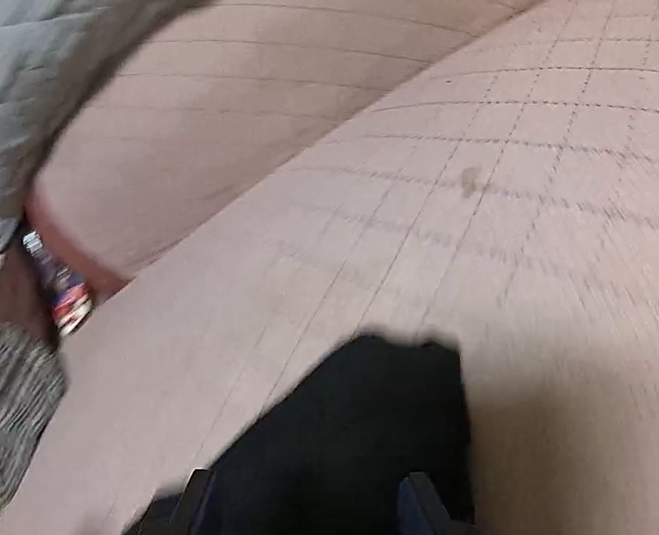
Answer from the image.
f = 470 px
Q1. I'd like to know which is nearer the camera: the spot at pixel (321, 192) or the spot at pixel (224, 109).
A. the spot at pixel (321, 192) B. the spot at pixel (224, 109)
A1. A

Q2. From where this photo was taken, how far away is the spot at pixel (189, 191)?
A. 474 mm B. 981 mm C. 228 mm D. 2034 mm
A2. A

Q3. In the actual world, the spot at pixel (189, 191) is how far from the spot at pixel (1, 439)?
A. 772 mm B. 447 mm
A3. B

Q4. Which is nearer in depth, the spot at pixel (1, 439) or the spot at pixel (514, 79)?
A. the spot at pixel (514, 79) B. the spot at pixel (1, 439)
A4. A

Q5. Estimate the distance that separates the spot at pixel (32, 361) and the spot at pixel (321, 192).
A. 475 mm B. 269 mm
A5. A

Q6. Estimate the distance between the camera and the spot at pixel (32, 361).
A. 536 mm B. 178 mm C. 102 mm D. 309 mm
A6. A

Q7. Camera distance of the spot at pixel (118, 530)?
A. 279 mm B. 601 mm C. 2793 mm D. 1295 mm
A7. A

